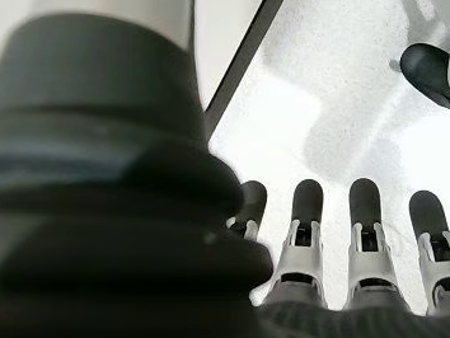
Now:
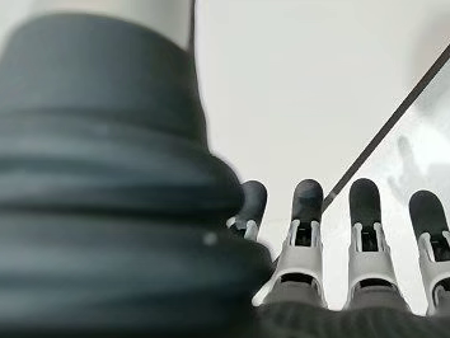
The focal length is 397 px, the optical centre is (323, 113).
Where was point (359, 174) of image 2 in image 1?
[221, 123]
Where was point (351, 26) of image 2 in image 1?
out of view
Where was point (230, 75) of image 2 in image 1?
out of view
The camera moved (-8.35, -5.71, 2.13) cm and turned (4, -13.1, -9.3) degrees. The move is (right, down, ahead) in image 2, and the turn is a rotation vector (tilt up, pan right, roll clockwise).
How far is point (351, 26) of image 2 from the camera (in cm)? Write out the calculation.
Match in image 1: out of view, so can't triangulate
Depth ≈ 41.1 cm
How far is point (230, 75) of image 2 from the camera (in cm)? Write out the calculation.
Match in image 1: out of view, so can't triangulate
Depth ≈ 34.7 cm
